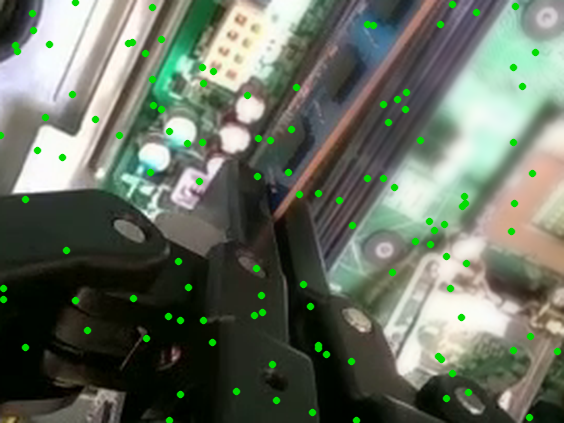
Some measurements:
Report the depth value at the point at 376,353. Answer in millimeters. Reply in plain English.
121 mm or so.
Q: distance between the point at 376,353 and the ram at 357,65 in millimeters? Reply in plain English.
Approximately 75 mm.
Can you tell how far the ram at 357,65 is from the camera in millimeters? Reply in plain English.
That's 176 mm.
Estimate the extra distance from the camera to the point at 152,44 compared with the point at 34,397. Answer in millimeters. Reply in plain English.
Roughly 114 mm.
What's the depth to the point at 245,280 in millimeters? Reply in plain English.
About 118 mm.
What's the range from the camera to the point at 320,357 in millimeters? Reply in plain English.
The depth is 117 mm.
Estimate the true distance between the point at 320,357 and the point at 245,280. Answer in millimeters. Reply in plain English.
roughly 15 mm
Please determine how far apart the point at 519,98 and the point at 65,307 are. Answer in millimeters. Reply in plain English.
About 155 mm apart.
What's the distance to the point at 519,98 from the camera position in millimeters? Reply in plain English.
It's roughly 221 mm from the lens.
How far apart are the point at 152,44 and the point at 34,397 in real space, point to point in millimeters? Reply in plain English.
Best guess: 132 mm.
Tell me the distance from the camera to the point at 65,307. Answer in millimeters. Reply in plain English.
It's roughly 102 mm from the lens.
